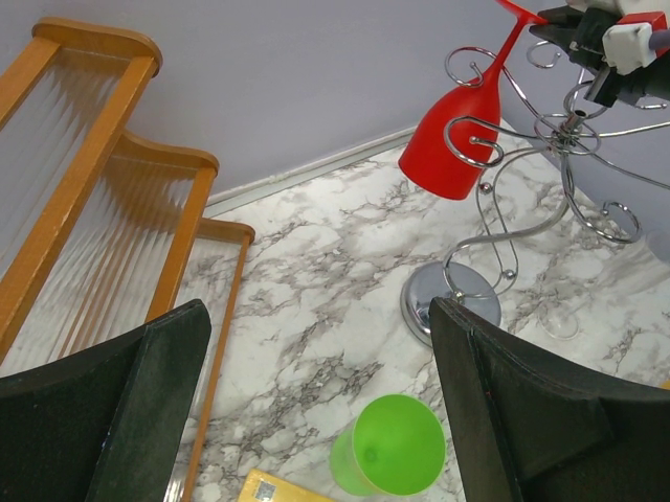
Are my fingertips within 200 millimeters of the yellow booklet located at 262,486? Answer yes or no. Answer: no
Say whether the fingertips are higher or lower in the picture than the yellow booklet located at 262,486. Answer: higher
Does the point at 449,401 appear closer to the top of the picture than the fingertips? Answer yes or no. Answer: no
